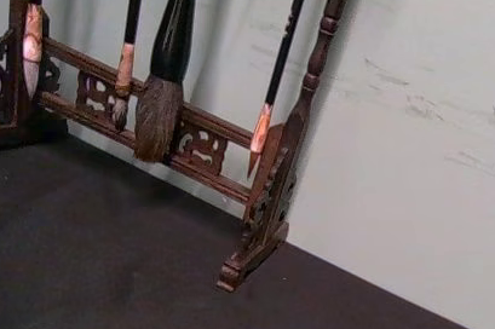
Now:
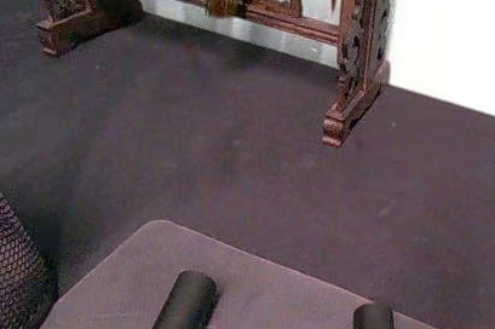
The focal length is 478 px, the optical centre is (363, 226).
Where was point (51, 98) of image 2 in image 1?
out of view
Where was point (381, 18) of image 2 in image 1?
[288, 190]
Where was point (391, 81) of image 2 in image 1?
[287, 239]
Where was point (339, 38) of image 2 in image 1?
[249, 199]
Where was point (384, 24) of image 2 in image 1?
[289, 194]
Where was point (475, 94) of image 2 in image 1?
[357, 263]
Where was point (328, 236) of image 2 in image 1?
out of view
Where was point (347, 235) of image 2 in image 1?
out of view
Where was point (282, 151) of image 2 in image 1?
[177, 289]
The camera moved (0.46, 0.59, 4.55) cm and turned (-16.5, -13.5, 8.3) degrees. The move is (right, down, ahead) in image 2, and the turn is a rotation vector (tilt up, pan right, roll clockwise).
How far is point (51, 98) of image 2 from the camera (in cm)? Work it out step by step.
In image 1: out of view, so can't triangulate
Depth ≈ 34.6 cm
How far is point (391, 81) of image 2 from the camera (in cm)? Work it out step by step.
In image 1: (287, 239)
Lens distortion: small
Corrected for the turn = (287, 239) rotated by (16.5, 13.5, -8.3) degrees = (393, 102)
Disparity in y = 102 − 81 = 21 px
Pixels from centre = 102 − 226 = -124 px
Depth = (focal length × move down − pixels from centre × move ahead) ÷ disparity = (478 × 0.59 − (-124) × 4.55) ÷ 21 = (282.02 − (-564.2)) ÷ 21 = 846.22 ÷ 21 = 40.3 cm
